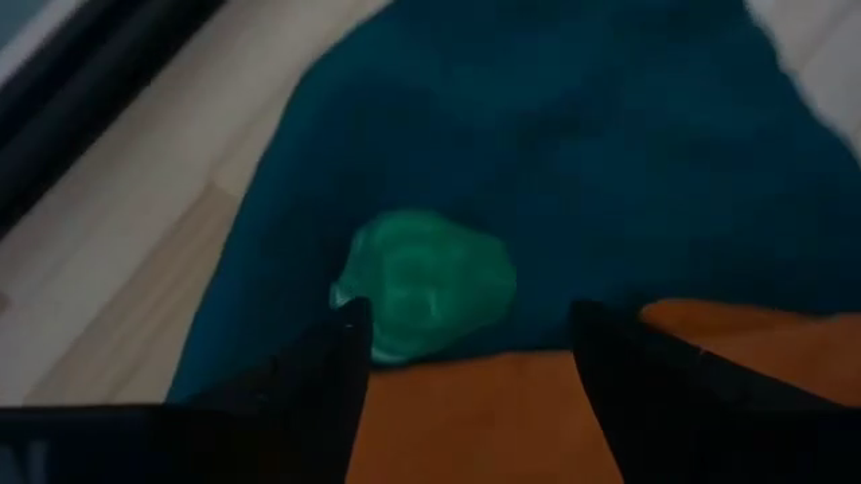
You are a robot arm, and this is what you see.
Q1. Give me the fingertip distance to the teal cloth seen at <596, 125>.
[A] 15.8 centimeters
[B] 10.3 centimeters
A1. B

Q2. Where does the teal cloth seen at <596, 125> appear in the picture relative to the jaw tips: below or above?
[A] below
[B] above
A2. B

